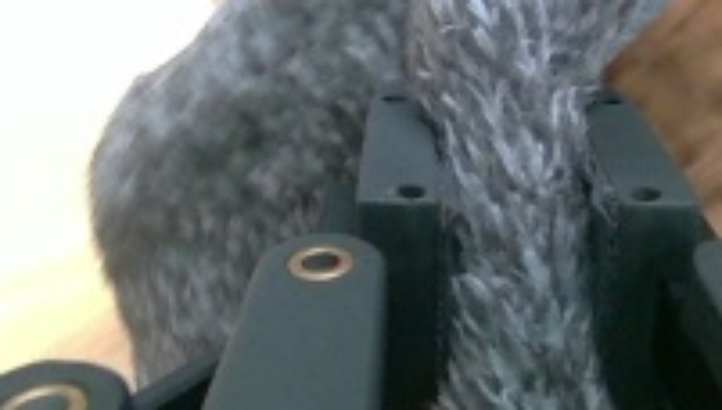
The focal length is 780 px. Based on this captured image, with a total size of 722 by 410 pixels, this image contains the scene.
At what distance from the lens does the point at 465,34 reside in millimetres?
93

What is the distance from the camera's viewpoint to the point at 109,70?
252 millimetres

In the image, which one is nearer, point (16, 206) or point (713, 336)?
point (713, 336)

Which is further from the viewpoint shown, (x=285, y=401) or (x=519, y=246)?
(x=519, y=246)

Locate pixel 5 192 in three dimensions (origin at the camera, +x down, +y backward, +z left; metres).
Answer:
(-0.004, -0.223, 0.095)

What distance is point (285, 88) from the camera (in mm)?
115

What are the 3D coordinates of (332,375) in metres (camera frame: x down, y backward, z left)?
(0.013, -0.062, 0.002)

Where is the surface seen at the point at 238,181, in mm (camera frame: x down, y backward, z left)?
(-4, -122, 18)

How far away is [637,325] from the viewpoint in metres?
0.08

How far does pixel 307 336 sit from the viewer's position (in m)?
0.07

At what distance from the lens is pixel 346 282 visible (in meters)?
0.07

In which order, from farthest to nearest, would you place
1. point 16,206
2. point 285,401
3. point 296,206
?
point 16,206 > point 296,206 > point 285,401

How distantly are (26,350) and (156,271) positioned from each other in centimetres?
8.2

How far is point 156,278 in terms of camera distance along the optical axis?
132 mm

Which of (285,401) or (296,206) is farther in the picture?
(296,206)

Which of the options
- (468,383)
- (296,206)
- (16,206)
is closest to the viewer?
(468,383)

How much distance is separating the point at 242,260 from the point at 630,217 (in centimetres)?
6.7

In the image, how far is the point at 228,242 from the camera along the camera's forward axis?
0.414 ft

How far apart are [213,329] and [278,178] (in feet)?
0.09

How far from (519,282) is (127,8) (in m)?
0.22

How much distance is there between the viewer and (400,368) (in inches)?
3.32
